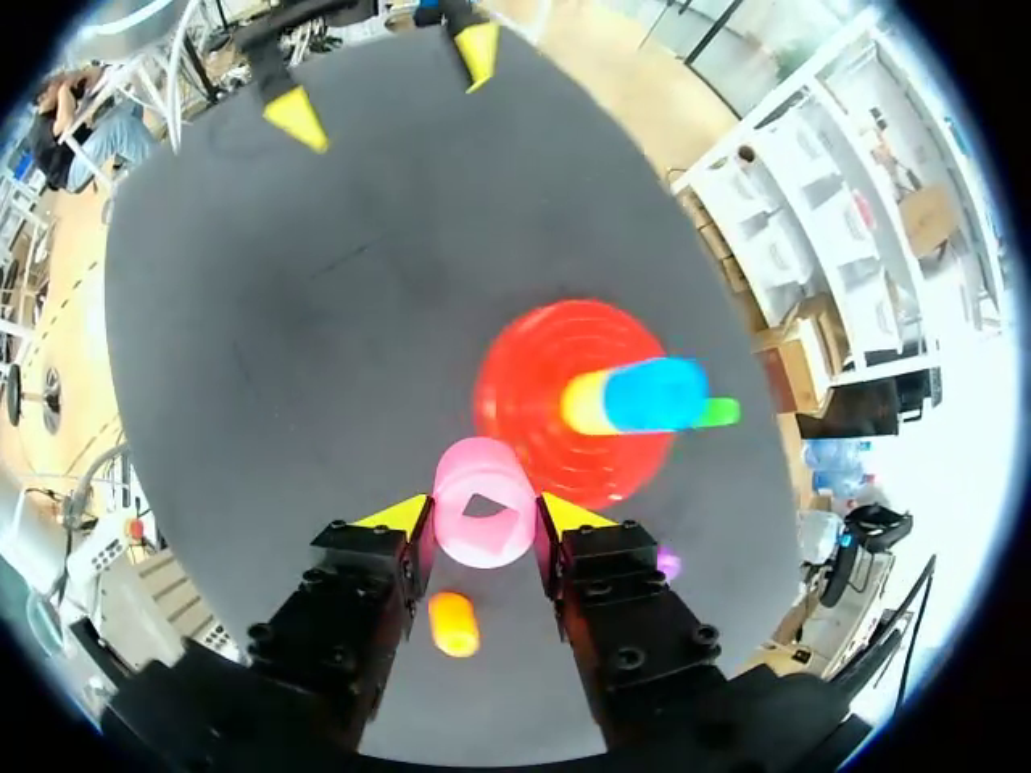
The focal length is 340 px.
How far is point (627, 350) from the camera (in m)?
0.264
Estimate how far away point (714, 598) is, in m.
0.288
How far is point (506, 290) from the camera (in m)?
0.274
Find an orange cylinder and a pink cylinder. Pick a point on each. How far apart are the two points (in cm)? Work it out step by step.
Orange cylinder: at (453, 619), depth ≈ 20.4 cm
Pink cylinder: at (477, 466), depth ≈ 11.0 cm
Gap across the image ≈ 15.2 cm
Depth gap = 20.4 - 11.0 = 9.4 cm
Distance = √(gap across the image² + depth gap²) = √(15.2² + 9.4²) = 17.9 cm
